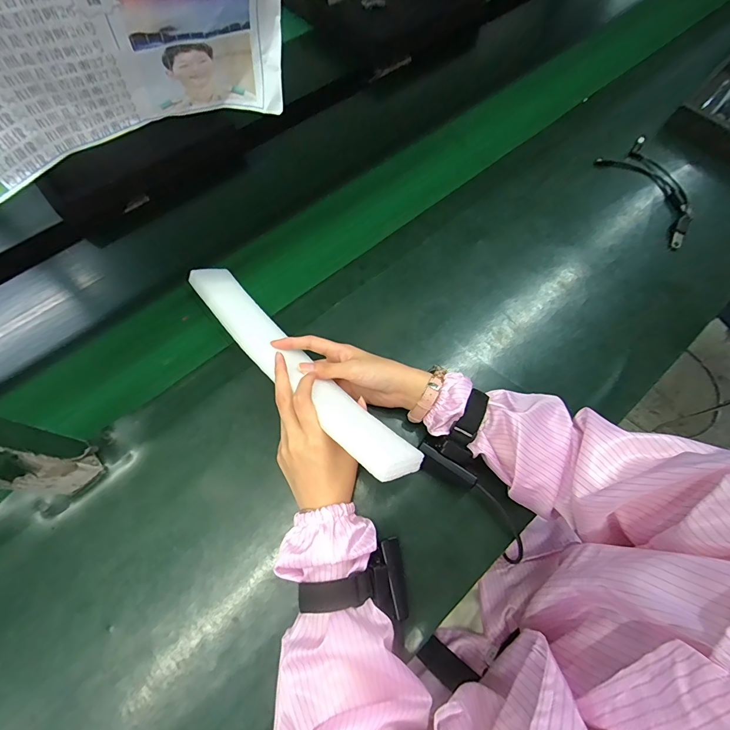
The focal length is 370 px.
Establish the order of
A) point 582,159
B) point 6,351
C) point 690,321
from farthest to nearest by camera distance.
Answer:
1. point 582,159
2. point 690,321
3. point 6,351

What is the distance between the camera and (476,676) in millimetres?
404

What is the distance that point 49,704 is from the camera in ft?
1.102

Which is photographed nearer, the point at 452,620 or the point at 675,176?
the point at 452,620

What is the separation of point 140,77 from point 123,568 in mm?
430

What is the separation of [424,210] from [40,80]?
0.446m

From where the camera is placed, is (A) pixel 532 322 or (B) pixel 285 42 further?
(B) pixel 285 42

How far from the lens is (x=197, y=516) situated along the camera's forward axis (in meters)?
0.395

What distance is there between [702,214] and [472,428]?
553 millimetres

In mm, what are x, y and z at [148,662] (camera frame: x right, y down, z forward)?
(-205, 281, 348)

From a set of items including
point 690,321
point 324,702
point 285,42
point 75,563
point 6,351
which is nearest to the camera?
point 324,702

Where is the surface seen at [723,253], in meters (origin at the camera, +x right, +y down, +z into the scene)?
(0.641, -0.200, 0.657)

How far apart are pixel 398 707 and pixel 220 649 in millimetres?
175

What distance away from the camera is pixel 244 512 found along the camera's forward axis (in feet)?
1.313

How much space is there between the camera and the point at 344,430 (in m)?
0.341

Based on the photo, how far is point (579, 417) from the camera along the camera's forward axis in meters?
0.381

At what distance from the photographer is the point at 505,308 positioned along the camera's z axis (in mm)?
502

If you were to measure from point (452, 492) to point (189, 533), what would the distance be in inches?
11.35

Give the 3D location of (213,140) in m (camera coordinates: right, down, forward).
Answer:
(-0.246, -0.364, 0.595)

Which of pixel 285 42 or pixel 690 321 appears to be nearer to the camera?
pixel 690 321

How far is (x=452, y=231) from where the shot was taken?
1.766 ft

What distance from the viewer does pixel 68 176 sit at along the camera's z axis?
50.1cm

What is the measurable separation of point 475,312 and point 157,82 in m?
0.400
